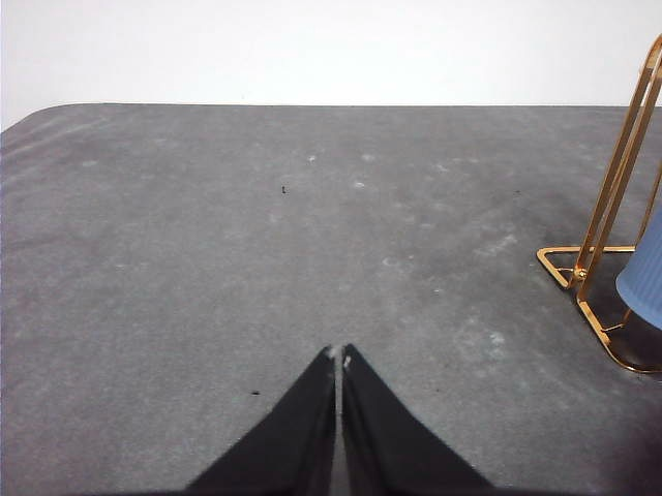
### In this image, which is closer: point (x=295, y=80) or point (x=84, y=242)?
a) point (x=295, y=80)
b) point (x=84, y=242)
b

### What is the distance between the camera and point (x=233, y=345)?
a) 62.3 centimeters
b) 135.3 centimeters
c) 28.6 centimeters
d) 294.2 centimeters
c

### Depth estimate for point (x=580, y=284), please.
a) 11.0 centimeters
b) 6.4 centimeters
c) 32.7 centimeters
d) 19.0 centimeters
c

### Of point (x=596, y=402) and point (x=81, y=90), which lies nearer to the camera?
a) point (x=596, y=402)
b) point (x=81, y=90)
a

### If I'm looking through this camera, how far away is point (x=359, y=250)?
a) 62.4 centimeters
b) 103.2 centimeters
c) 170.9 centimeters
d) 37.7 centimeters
d

